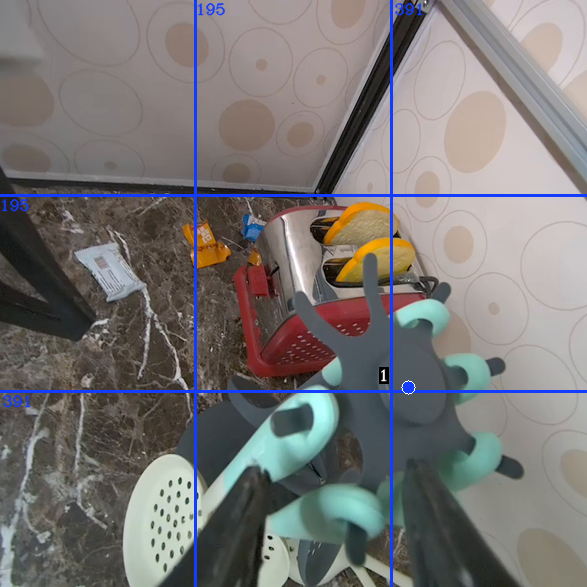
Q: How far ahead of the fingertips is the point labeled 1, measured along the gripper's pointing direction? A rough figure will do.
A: About 3 centimetres.
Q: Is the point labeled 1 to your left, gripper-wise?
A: No.
